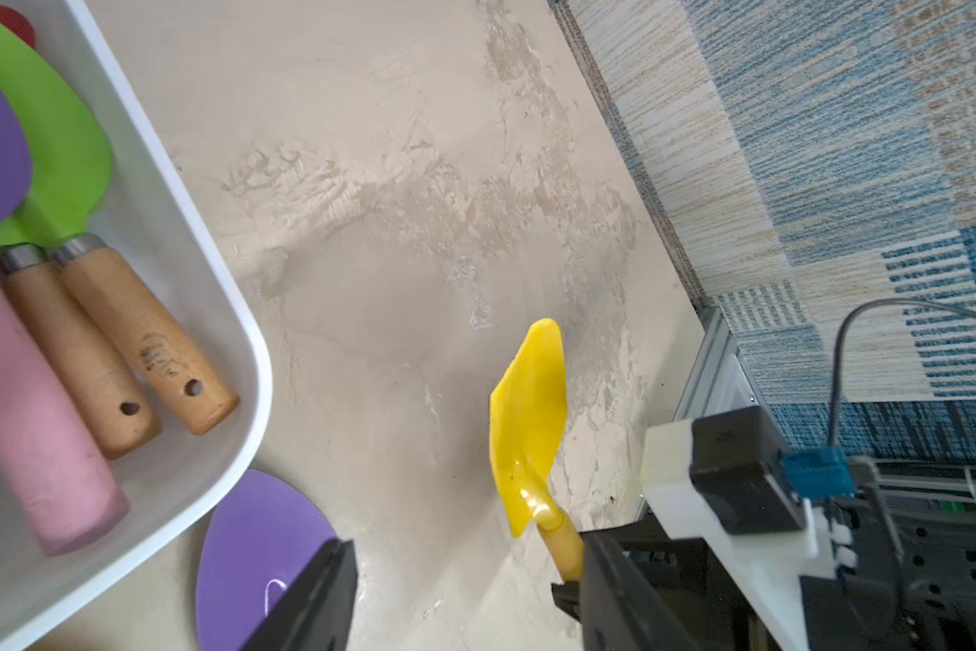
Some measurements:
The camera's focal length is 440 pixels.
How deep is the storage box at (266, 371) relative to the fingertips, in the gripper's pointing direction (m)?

About 0.085 m.

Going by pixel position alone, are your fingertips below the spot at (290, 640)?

No.

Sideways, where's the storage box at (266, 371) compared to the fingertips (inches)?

3.2 in to the left.

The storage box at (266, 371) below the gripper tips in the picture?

No.

